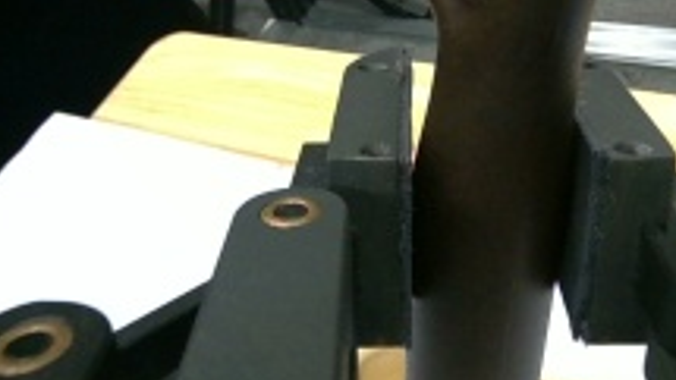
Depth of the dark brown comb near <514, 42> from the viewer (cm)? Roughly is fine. 7 centimeters
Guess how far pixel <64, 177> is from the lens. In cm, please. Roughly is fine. 44 centimeters
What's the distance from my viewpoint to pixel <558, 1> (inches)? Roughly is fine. 3 inches
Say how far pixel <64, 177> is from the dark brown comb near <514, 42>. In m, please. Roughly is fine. 0.41 meters
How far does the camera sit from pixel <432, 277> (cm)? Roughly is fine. 9 centimeters
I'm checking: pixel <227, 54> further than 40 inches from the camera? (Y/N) N
